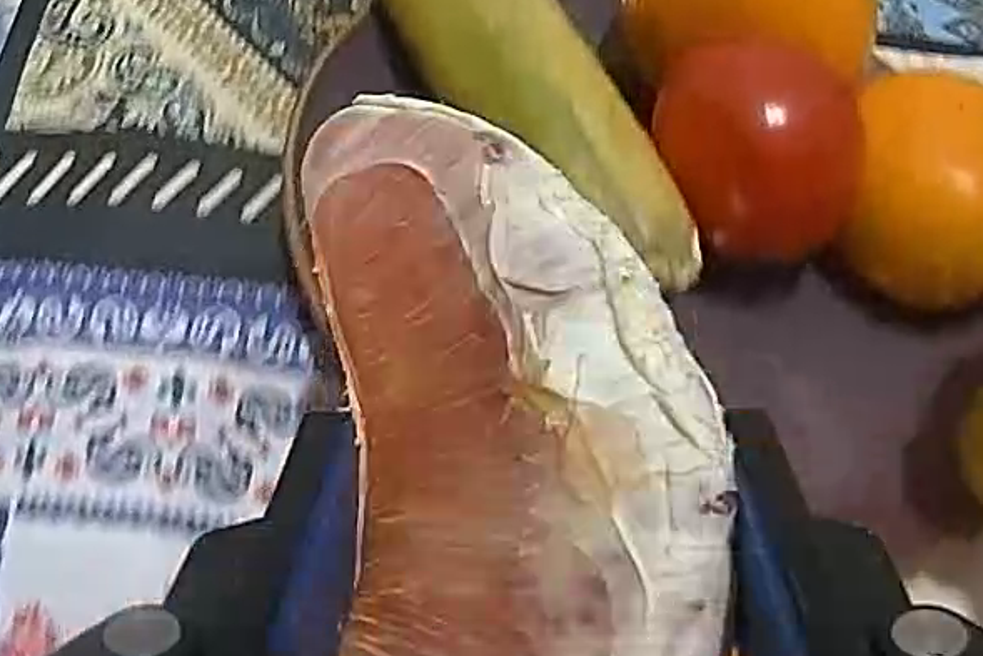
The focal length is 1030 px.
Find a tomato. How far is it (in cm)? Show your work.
Location: (756, 131)
Edge pixels: (757, 39), (757, 261)
Span in pixels = 261 − 39 = 222 px
True span ≈ 4.8 cm
Depth = focal length × true span ÷ span in pixels = 1030 × 4.8 ÷ 222 = 22.3 cm
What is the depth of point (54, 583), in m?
0.162
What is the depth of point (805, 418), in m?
0.221
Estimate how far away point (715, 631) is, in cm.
9.5
